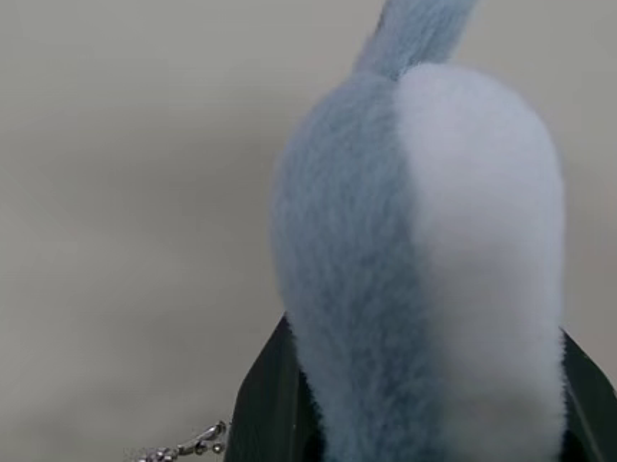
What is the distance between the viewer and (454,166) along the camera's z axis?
0.059 m

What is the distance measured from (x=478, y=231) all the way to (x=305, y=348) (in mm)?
23

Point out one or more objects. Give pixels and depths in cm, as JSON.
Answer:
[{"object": "fluffy grey-and-white pendant", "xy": [423, 262], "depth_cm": 5.7}]

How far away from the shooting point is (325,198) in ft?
0.205

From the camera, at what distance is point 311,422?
0.066 m

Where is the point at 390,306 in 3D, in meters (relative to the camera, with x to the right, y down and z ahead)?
(0.008, 0.008, 0.058)

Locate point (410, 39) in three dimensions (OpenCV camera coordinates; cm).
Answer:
(1.4, -2.6, 7.4)

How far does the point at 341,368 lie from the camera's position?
0.061 metres

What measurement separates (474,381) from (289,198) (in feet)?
0.096

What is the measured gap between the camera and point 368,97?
66 millimetres

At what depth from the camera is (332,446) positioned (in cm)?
6.3

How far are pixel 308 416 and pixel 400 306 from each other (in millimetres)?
18

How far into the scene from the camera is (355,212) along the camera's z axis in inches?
2.36

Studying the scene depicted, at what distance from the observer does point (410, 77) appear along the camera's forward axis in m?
0.067
